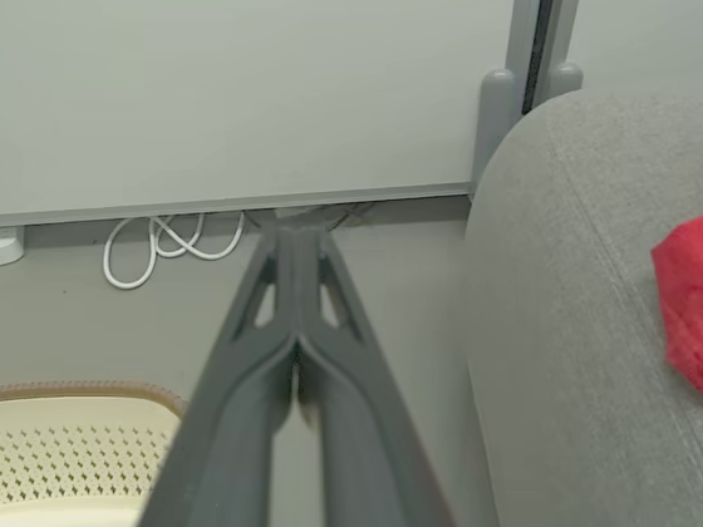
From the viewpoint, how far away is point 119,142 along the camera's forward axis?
74.2 cm

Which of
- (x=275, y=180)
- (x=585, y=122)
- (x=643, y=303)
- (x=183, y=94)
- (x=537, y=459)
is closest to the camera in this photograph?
(x=643, y=303)

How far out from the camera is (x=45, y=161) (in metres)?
0.750

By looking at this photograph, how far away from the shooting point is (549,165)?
422 mm

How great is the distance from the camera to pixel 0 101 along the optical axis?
0.689 meters

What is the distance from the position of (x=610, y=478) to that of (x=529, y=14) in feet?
1.806

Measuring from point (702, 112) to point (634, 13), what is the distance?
13.56 inches

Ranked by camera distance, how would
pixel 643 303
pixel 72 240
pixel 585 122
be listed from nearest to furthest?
pixel 643 303 < pixel 585 122 < pixel 72 240

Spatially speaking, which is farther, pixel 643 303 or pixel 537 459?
pixel 537 459

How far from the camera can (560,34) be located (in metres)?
0.699

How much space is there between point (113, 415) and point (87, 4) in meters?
0.433

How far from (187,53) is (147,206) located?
0.767 feet

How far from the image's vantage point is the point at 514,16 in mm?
680

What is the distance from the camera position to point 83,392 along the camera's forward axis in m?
0.499

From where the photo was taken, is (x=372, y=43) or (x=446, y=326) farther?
(x=446, y=326)

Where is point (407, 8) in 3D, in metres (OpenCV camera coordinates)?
(0.061, -0.282, 0.662)

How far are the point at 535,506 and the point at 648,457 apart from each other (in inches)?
4.19

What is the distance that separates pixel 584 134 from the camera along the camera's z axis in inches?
16.68

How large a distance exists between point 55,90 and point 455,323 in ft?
1.811

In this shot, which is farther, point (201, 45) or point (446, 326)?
point (446, 326)

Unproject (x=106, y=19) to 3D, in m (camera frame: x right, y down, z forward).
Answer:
(-0.271, -0.269, 0.637)

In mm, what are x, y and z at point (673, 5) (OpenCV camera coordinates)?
(358, -288, 684)

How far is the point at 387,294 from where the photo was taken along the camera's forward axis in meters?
0.797
